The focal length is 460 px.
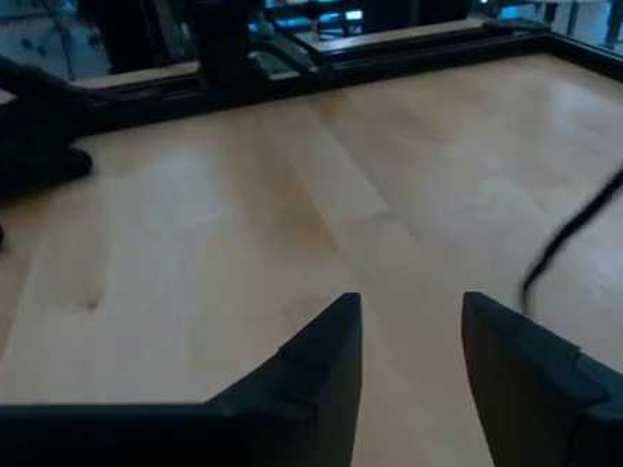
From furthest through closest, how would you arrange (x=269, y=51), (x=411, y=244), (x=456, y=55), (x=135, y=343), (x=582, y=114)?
(x=456, y=55) → (x=269, y=51) → (x=582, y=114) → (x=411, y=244) → (x=135, y=343)

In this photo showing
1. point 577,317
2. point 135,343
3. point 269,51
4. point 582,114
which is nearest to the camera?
point 577,317

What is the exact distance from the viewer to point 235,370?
207 millimetres

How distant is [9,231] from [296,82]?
27.0cm

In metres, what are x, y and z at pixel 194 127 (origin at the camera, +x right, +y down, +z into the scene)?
(-0.103, -0.096, 0.427)

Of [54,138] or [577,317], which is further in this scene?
[54,138]

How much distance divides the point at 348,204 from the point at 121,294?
141 mm

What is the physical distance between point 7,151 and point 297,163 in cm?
21.0

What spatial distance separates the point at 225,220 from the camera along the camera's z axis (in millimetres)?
303

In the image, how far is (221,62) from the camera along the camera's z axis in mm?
442

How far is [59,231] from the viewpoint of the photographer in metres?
0.32

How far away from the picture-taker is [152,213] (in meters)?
0.32

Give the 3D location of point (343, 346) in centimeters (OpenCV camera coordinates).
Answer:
(0.6, 1.9, 7.6)

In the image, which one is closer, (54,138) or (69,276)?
(69,276)

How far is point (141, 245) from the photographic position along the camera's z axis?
29.2 cm

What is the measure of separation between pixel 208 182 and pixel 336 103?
0.16 m

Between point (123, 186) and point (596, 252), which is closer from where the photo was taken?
point (596, 252)

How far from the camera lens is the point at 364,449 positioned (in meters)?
0.17

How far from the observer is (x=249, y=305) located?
9.38 inches

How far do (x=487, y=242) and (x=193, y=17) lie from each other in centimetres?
32.9

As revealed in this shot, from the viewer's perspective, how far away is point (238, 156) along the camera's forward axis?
1.222 ft

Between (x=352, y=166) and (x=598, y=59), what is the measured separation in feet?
1.02

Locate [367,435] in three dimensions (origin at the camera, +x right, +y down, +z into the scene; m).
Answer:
(0.022, 0.077, 0.173)
